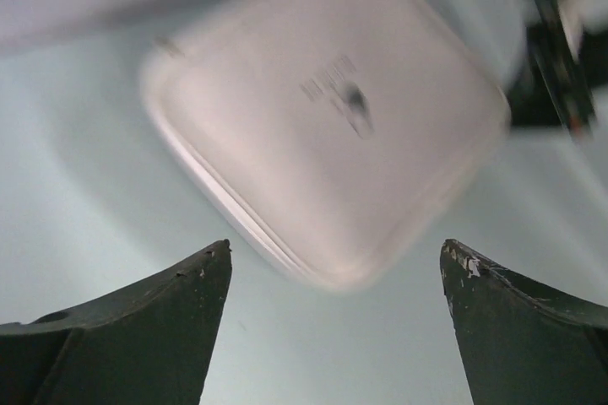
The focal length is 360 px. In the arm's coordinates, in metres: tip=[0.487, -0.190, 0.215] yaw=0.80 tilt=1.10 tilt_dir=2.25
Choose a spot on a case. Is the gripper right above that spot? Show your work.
Case: pixel (327, 105)
Spot straight below the gripper: (298, 263)
Error right in the picture ≈ 0.020 m
Error up in the picture ≈ 0.126 m
Picture right, in the arm's axes = (cos(yaw), sin(yaw)) = (cos(0.80), sin(0.80)) = (0.697, 0.717)
Picture up, in the arm's axes = (-sin(yaw), cos(yaw)) = (-0.717, 0.697)
Move = error right × picture right + error up × picture up = 0.020 × (0.697, 0.717) + 0.126 × (-0.717, 0.697) = (-0.076, 0.102) m
Goal = tip + move = (0.487, -0.190) + (-0.076, 0.102) = (0.411, -0.088) m
Distance to move = √((-0.076)² + 0.102²) = 0.127 m
Lined up (within 0.02 m)? 0.127 ≥ 0.02, so no
